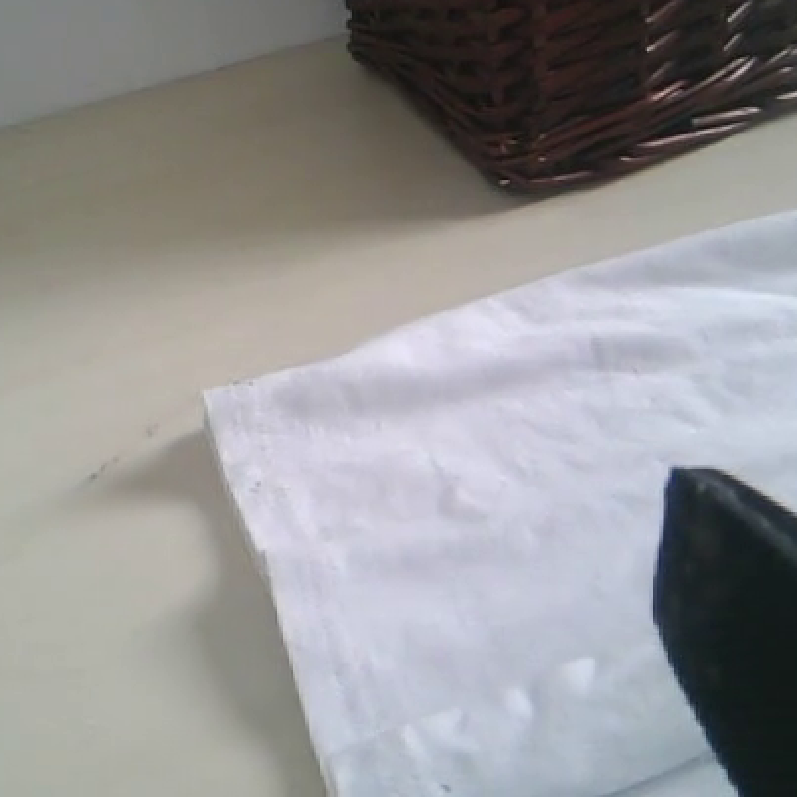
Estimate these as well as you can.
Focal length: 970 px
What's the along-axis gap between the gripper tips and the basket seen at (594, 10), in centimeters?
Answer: 33.3
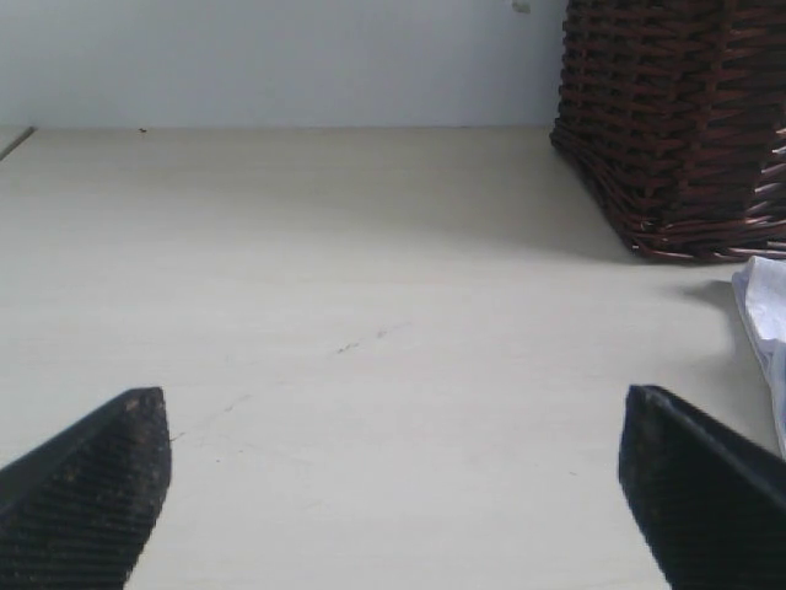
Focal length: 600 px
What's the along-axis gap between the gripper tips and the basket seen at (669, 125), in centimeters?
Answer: 31.0
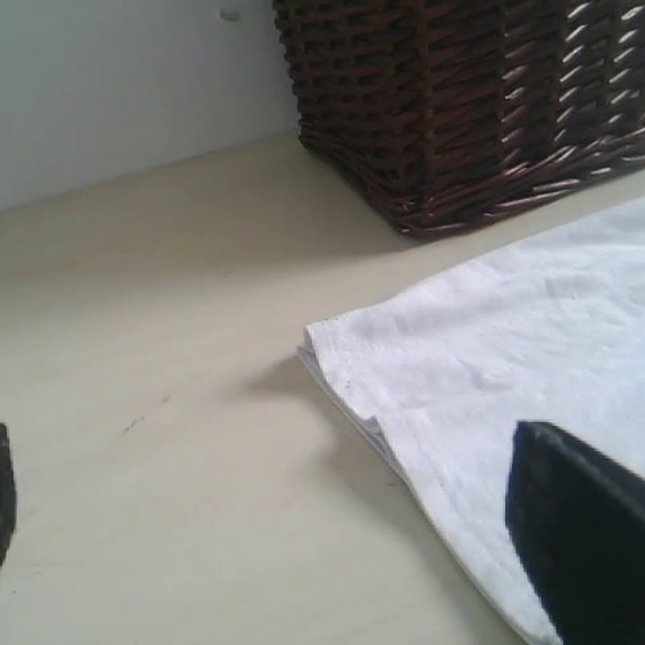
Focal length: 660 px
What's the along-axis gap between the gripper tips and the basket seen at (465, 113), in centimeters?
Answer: 33.3
